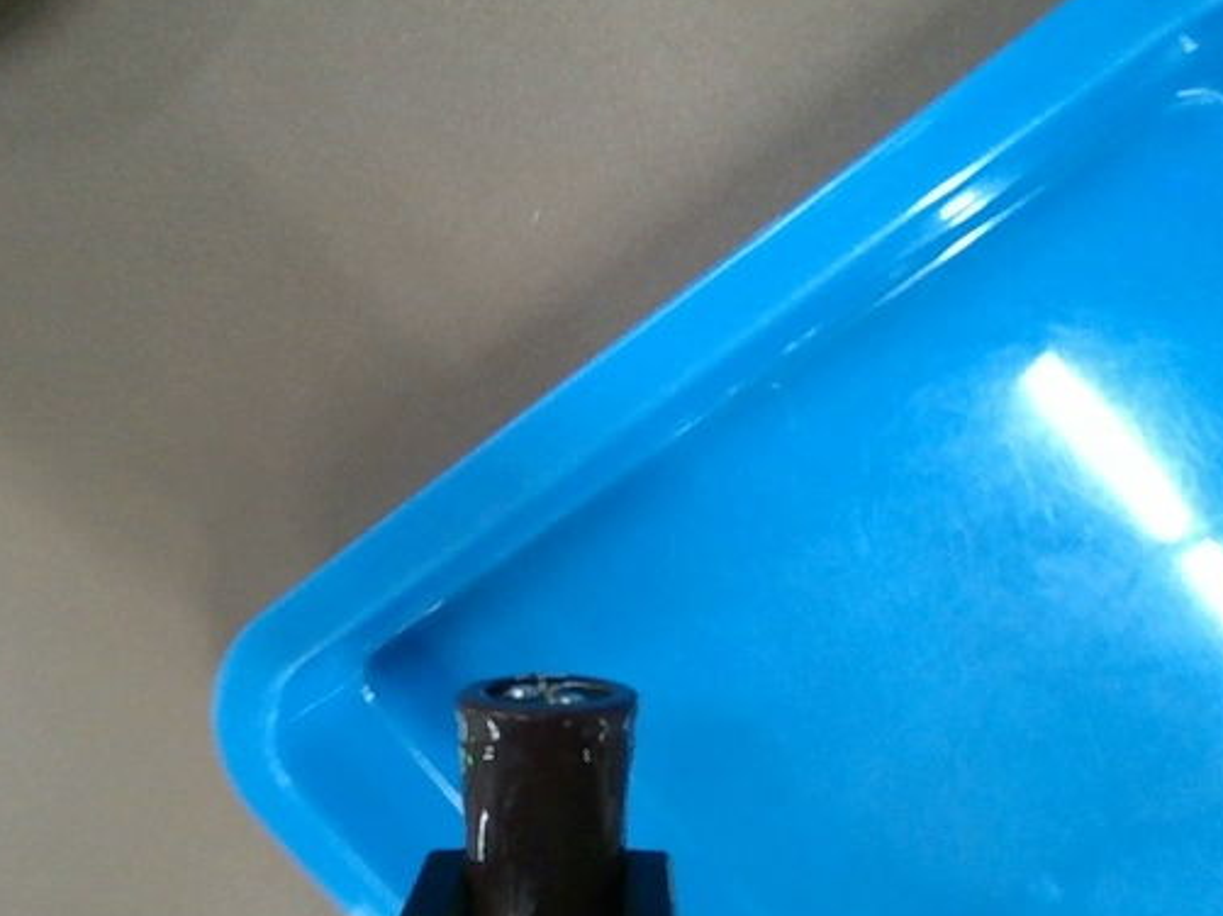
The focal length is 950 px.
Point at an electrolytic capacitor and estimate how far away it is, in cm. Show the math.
Pixel: (542, 875)
Edges: (464, 885), (627, 885)
Size in the image = 627 - 464 = 163 px
True size ≈ 2.5 cm
Distance = focal length · true size / size in the image = 950 · 2.5 / 163 = 14.6 cm
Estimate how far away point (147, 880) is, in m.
0.263
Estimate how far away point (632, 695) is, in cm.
15.0
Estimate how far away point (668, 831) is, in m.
0.233
